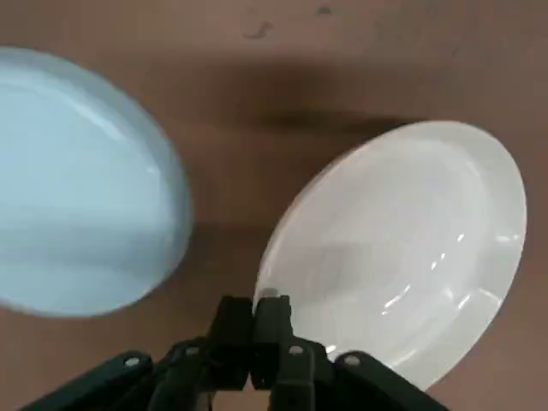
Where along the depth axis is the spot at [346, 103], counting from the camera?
roughly 18.7 cm
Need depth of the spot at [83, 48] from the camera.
roughly 17.4 cm
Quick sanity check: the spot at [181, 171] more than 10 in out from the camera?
no
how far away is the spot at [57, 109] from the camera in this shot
roughly 16.3 cm
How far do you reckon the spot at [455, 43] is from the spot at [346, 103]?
roughly 6.3 cm
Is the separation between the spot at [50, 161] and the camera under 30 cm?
yes
